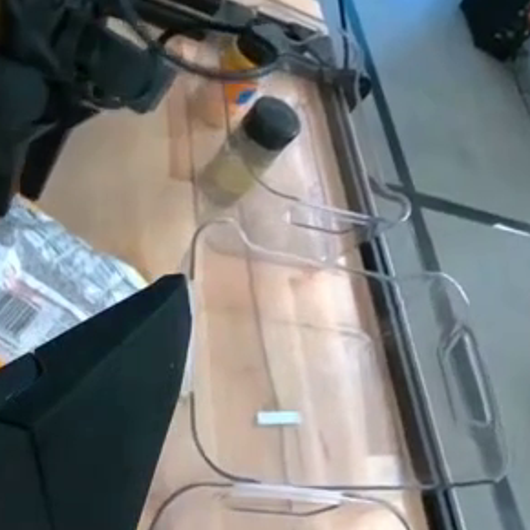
How broad is the black lid @ x=273, y=127? I need it in millimetres.
40 millimeters
At what distance from the camera does the black lid @ x=273, y=127 appear? I need it in millimetres.
491 millimeters
